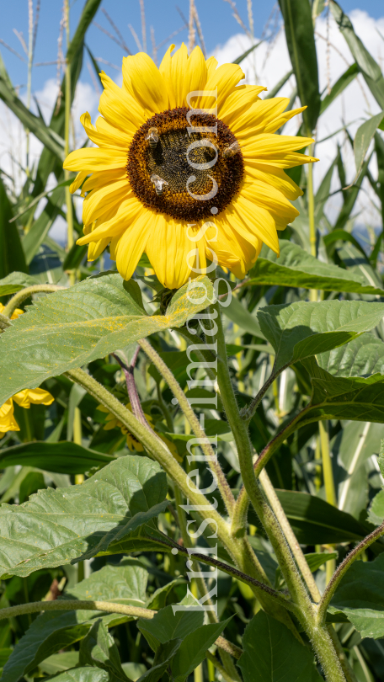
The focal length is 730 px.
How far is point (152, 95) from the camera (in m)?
0.584
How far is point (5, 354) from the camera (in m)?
0.448
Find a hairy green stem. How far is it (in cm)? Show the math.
Location: (274, 524)
Endpoints: (216, 304), (332, 680)
Span in the image = √((332 − 216)² + (680 − 304)²) = 393 px
Actual span ≈ 29.4 cm
Depth = focal length × actual span ÷ span in the image = 730 × 29.4 ÷ 393 = 54.6 cm
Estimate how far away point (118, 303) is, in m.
0.533
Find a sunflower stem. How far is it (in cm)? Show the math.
Location: (193, 423)
Endpoints: (144, 338), (233, 505)
Span in the image = √((233 − 144)² + (505 − 338)²) = 189 px
Actual span ≈ 15.9 cm
Depth = focal length × actual span ÷ span in the image = 730 × 15.9 ÷ 189 = 61.4 cm
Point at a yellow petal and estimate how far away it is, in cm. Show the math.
Location: (276, 150)
Endpoints: (242, 148), (317, 159)
Span in the image = √((317 − 242)² + (159 − 148)²) = 76 px
Actual span ≈ 6.0 cm
Depth = focal length × actual span ÷ span in the image = 730 × 6.0 ÷ 76 = 57.6 cm
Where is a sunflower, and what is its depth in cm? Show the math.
Location: (185, 167)
Endpoints: (94, 258), (261, 87)
Span in the image = √((261 − 94)² + (258 − 87)²) = 239 px
Actual span ≈ 19.1 cm
Depth = focal length × actual span ÷ span in the image = 730 × 19.1 ÷ 239 = 58.3 cm
